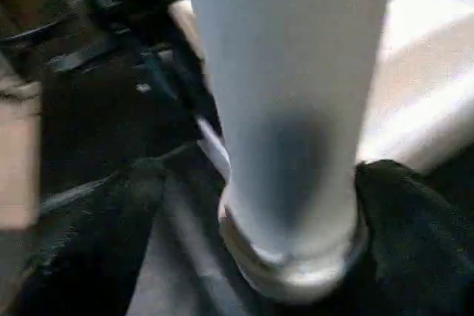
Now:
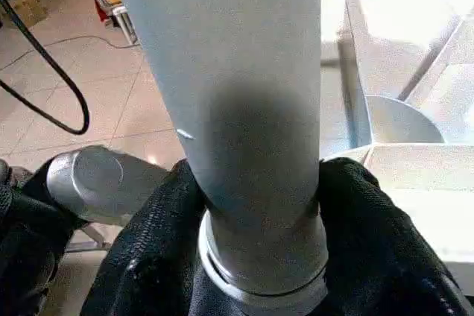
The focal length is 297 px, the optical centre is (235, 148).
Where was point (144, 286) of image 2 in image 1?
on the gripper
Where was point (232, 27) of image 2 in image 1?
moved
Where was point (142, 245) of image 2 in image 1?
on the gripper
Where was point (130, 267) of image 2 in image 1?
on the gripper
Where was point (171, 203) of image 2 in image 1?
on the gripper
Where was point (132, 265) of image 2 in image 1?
on the gripper
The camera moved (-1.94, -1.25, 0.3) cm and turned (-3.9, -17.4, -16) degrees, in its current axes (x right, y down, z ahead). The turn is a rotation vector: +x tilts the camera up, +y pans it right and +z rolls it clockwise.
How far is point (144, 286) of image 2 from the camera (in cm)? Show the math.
Match in image 1: it moves with the camera, so can't triangulate
Depth ≈ 6.3 cm
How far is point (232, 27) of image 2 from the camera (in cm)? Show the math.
Match in image 1: it moved, so can't triangulate
Depth ≈ 5.4 cm
